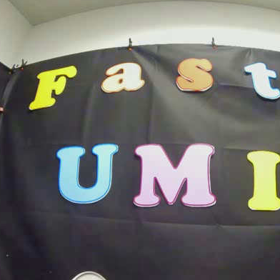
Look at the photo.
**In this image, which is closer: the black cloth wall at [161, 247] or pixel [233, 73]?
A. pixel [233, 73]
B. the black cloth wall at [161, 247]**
B

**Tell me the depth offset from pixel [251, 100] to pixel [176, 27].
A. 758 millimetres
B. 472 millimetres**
B

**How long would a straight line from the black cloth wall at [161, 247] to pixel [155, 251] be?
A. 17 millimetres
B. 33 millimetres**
B

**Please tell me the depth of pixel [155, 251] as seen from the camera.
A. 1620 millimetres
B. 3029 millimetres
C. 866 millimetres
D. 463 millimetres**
C

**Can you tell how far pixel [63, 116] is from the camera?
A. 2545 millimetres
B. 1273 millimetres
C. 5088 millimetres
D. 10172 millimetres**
B

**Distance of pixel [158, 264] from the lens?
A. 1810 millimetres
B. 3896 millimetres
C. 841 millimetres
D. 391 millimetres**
C

